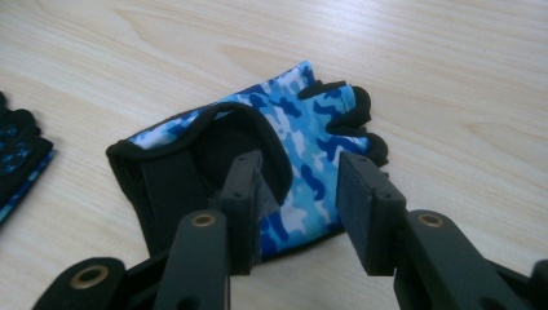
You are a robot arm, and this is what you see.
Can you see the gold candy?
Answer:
no
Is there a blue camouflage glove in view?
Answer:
yes
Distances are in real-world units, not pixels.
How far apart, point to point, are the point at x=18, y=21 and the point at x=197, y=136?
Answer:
17.7 cm
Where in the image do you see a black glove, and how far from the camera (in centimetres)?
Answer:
x=18, y=160, 13.9 cm
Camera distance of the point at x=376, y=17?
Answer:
18.0 cm
